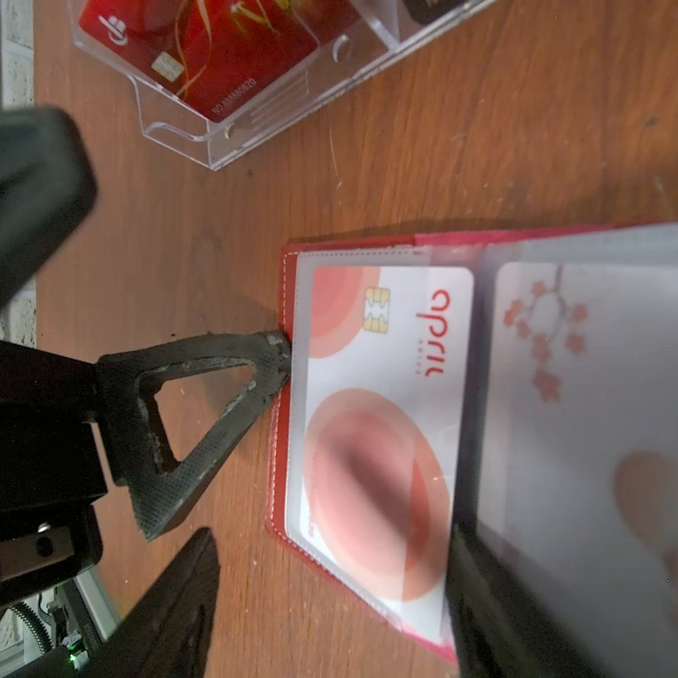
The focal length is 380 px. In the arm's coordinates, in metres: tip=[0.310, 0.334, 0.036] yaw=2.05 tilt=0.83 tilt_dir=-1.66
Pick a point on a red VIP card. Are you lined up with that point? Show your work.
Red VIP card: at (215, 50)
Going straight down, the gripper lands at: (366, 520)
Error right in the picture ≈ -0.057 m
Error up in the picture ≈ 0.138 m
Picture right, in the arm's axes = (cos(yaw), sin(yaw)) = (cos(2.05), sin(2.05)) = (-0.461, 0.887)
Picture up, in the arm's axes = (-sin(yaw), cos(yaw)) = (-0.887, -0.461)
Move = error right × picture right + error up × picture up = -0.057 × (-0.461, 0.887) + 0.138 × (-0.887, -0.461) = (-0.096, -0.114) m
Goal = tip + move = (0.310, 0.334) + (-0.096, -0.114) = (0.214, 0.220) m
Distance to move = √((-0.096)² + (-0.114)²) = 0.149 m
Lined up (within 0.02 m)? 0.149 ≥ 0.02, so no
